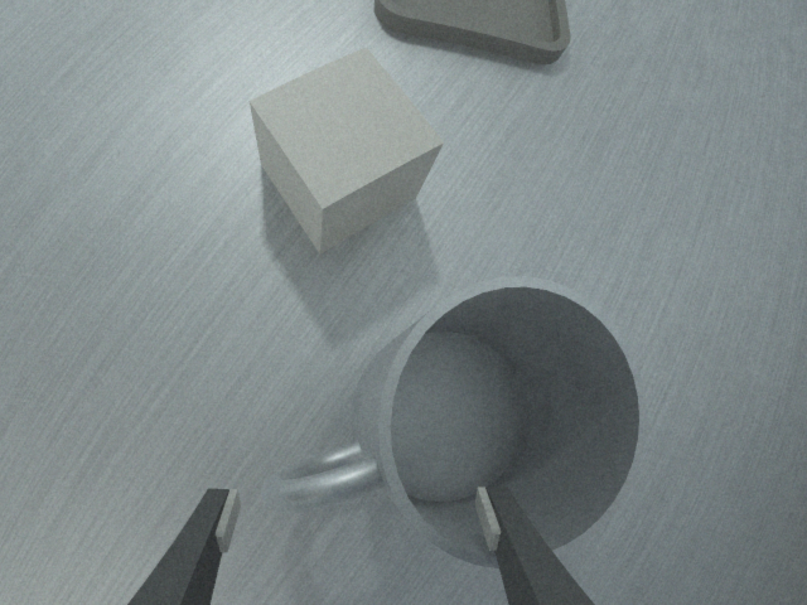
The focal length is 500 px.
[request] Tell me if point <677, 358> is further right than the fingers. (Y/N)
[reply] Y.
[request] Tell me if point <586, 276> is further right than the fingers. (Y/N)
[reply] Y.
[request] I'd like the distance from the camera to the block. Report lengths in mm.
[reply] About 172 millimeters.
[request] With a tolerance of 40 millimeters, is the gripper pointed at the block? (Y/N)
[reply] N.
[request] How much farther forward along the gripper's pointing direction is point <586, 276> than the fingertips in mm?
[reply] 117 millimeters in the pointing direction.
